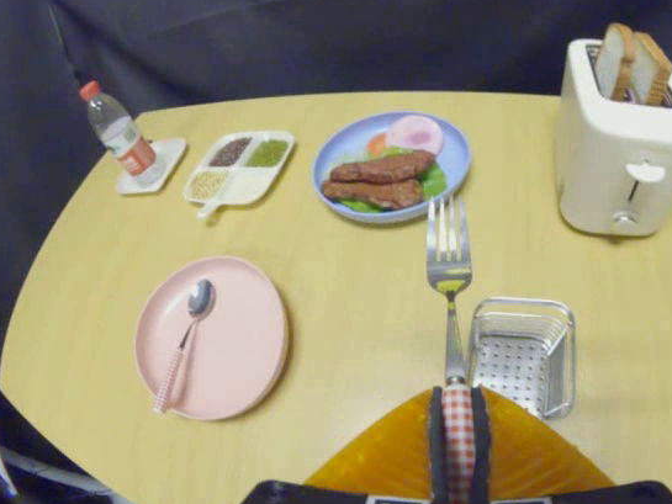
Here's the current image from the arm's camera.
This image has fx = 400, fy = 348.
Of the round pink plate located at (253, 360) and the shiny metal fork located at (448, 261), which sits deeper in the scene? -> Looks like the round pink plate.
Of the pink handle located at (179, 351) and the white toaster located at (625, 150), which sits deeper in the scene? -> Looks like the pink handle.
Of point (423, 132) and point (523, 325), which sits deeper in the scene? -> Looks like point (423, 132).
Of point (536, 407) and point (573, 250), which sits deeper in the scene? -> Looks like point (573, 250).
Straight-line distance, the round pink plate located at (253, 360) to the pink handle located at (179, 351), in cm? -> The distance is about 10.0 centimeters.
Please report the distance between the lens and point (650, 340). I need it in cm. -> It's roughly 27.6 centimeters from the lens.
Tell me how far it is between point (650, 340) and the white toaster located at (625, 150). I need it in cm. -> 20.9 centimeters or so.
